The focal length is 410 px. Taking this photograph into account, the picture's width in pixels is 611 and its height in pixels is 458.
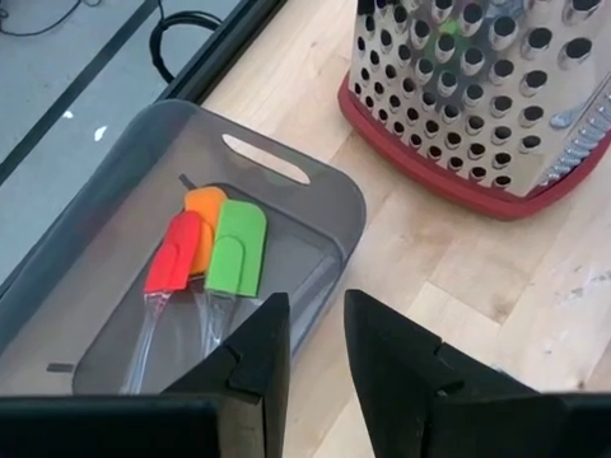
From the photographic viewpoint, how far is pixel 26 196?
4.287ft

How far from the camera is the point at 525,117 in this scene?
183mm

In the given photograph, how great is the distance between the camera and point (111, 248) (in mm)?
280

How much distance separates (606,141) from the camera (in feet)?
0.800

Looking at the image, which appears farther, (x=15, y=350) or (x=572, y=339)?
(x=15, y=350)

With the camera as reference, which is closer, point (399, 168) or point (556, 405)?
point (556, 405)

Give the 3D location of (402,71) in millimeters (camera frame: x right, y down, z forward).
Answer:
(48, -77, 207)

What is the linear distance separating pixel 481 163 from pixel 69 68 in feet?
5.521

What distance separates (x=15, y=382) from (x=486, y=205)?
31.6cm

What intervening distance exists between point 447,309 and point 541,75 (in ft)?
0.431

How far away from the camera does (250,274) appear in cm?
25.0

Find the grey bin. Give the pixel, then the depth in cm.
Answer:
[120,255], 27.8 cm

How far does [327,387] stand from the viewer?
0.236 metres

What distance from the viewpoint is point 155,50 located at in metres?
1.267

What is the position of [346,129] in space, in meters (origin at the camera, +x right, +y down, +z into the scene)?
(0.028, -0.069, 0.289)

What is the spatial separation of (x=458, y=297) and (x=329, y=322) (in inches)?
3.00

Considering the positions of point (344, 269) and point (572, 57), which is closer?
point (572, 57)

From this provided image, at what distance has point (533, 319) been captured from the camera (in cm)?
23.5
